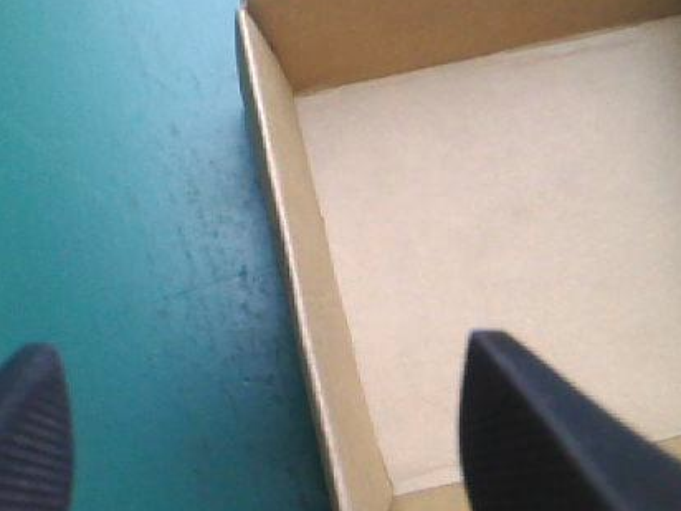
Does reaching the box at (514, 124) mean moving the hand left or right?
right
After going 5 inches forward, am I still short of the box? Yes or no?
yes
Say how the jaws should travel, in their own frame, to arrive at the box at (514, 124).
4.5 inches right, 1.3 inches down, 9.6 inches forward
